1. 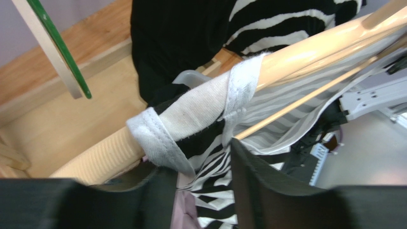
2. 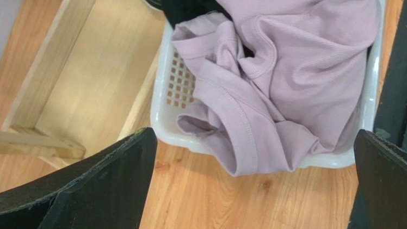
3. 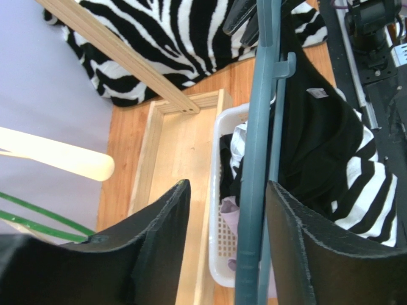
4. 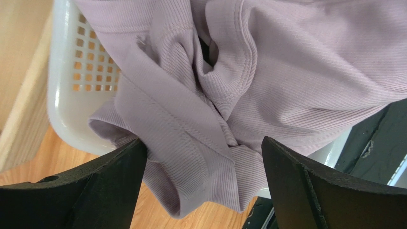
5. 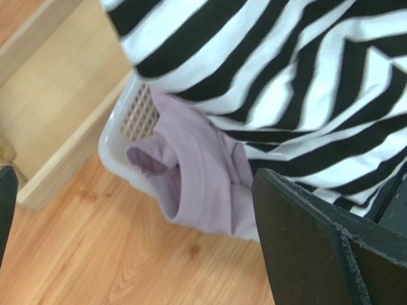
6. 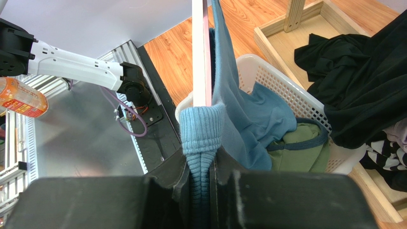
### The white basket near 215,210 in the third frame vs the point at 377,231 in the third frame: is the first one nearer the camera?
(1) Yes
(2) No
(2) No

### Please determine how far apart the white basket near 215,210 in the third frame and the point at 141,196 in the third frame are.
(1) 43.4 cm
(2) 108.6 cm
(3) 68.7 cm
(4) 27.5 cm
(4) 27.5 cm

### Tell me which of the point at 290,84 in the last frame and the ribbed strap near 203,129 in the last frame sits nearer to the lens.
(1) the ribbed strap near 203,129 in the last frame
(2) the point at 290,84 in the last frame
(1) the ribbed strap near 203,129 in the last frame

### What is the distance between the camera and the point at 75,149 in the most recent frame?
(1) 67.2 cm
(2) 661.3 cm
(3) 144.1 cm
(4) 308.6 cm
(1) 67.2 cm

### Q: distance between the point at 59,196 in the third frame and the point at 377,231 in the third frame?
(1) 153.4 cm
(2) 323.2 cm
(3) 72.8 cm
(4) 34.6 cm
(3) 72.8 cm

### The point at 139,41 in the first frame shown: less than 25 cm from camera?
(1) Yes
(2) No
(2) No

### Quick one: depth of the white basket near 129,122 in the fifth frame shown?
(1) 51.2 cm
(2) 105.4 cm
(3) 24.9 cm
(1) 51.2 cm

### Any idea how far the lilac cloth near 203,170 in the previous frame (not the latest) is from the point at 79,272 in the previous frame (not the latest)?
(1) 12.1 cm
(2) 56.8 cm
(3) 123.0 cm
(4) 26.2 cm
(4) 26.2 cm

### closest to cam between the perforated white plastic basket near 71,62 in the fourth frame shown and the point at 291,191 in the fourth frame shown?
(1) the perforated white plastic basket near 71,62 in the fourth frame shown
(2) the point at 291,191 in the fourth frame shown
(2) the point at 291,191 in the fourth frame shown

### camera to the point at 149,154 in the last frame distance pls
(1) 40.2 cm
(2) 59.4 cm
(2) 59.4 cm

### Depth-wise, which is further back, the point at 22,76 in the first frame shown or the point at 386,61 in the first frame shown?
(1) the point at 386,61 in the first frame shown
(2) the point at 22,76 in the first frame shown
(2) the point at 22,76 in the first frame shown

